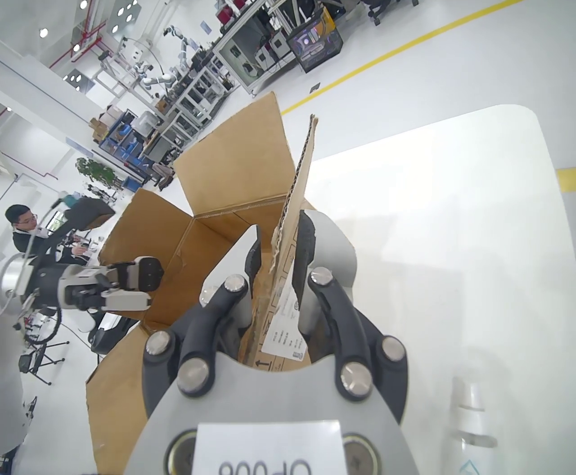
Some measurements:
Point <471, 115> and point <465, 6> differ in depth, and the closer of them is point <471, 115>.
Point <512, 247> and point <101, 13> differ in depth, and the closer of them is point <512, 247>.
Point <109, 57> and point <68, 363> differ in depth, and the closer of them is point <68, 363>.
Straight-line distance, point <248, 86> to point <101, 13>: 22 feet.
